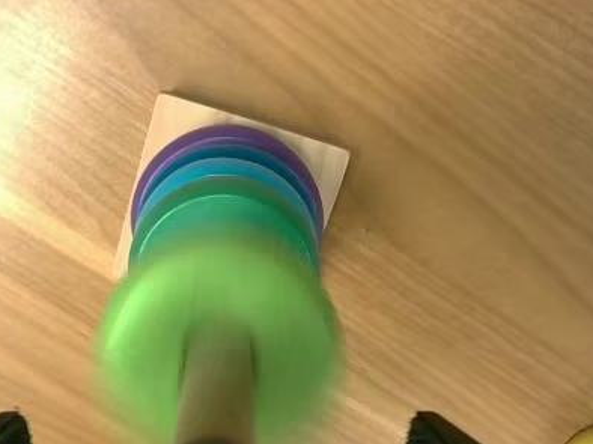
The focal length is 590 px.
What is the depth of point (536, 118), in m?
0.254
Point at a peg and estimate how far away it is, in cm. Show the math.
Position in the image: (218, 417)
Endpoints: (178, 416), (255, 416)
Size in the image = 255 - 178 = 77 px
Physical size ≈ 1.3 cm
Depth = focal length * physical size / size in the image = 590 * 1.3 / 77 = 10.0 cm
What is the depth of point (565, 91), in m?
0.251
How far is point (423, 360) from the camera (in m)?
0.289
